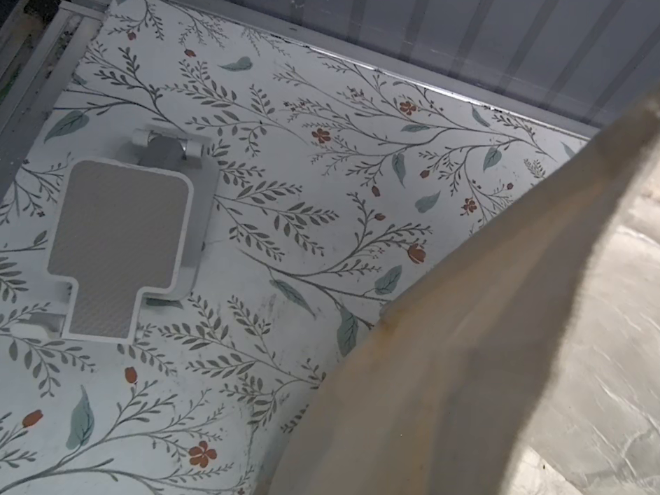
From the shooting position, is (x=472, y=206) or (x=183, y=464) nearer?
(x=183, y=464)

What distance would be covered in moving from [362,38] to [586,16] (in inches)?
8.93

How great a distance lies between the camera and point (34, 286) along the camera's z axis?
0.344 metres

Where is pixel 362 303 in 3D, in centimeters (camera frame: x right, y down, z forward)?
(2.8, 4.1, 36.5)

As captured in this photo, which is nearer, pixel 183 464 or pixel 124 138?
pixel 183 464

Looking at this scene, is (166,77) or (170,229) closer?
(170,229)

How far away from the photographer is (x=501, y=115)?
1.555 ft

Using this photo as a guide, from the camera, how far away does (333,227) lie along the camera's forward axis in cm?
39.1

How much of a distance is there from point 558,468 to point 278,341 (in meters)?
0.208

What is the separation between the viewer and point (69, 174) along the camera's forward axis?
12.03 inches

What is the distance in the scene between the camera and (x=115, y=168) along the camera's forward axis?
31.0 centimetres

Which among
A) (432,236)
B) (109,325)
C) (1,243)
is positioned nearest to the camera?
(109,325)

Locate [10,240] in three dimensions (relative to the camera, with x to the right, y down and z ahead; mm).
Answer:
(-198, -3, 356)

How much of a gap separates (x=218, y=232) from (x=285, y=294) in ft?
0.218

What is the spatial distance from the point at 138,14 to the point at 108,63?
5.8 centimetres

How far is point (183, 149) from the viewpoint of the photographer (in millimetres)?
399

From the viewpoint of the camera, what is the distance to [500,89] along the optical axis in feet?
1.690

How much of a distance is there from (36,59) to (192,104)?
0.381ft

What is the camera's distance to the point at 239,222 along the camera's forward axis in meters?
0.381

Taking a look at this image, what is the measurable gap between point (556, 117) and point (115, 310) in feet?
1.474

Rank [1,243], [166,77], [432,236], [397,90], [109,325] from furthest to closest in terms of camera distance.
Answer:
[397,90]
[166,77]
[432,236]
[1,243]
[109,325]

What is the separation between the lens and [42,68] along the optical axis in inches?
16.68

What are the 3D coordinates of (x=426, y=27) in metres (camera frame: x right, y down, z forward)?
(0.101, -0.209, 0.475)
